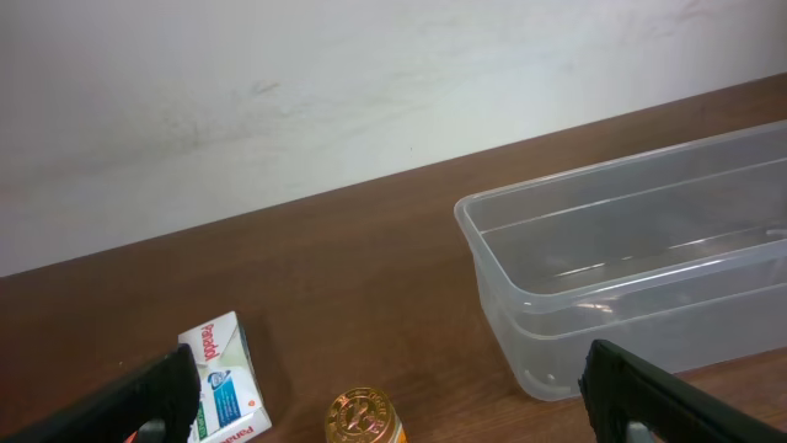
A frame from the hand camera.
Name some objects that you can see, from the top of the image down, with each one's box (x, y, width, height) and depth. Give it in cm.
- clear plastic bin: [455, 122, 332, 278], 35.0 cm
- white carton box: [178, 311, 93, 132], 27.1 cm
- orange jar: [325, 388, 82, 55], 22.1 cm

